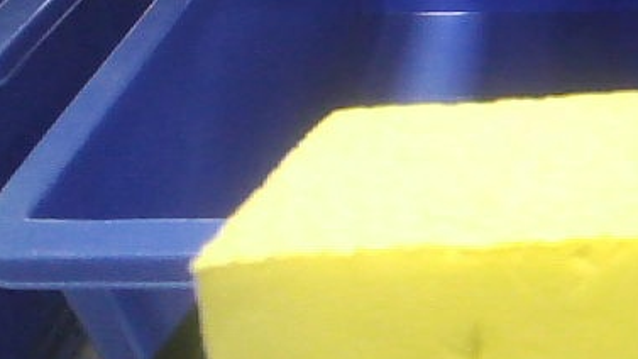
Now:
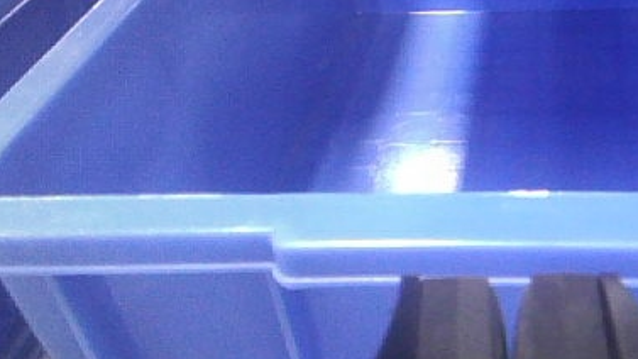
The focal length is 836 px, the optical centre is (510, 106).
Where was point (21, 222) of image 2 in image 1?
[84, 243]
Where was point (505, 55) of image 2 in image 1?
[503, 57]
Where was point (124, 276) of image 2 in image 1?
[170, 287]
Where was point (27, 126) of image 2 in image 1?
[79, 149]
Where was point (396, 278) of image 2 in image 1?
hidden
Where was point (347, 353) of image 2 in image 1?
hidden
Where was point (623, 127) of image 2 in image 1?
hidden
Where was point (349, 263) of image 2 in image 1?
hidden
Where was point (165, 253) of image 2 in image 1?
hidden
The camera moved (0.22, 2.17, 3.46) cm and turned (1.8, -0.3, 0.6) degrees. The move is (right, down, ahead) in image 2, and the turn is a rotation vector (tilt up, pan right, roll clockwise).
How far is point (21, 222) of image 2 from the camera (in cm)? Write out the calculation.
Same point in image 1: (84, 243)
Lens distortion: small
Corrected for the turn = (84, 243) rotated by (-1.8, 0.3, -0.6) degrees = (89, 274)
Parallax in x = 89 - 21 = 68 px
Pixels from centre = 89 - 510 = -421 px
Depth = (focal length * move right - pixels from centre * move ahead) / parallax = (836 * 0.22 - (-421) * 3.46) / 68 = (183.92 - (-1456.66)) / 68 = 1640.58 / 68 = 24.1 cm
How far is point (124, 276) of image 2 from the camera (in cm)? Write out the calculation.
Same point in image 1: (170, 287)
Lens distortion: small
Corrected for the turn = (170, 287) rotated by (-1.8, 0.3, -0.6) degrees = (175, 318)
Parallax in x = 175 - 124 = 51 px
Pixels from centre = 175 - 510 = -335 px
Depth = (focal length * move right - pixels from centre * move ahead) / parallax = (836 * 0.22 - (-335) * 3.46) / 51 = (183.92 - (-1159.1)) / 51 = 1343.02 / 51 = 26.3 cm
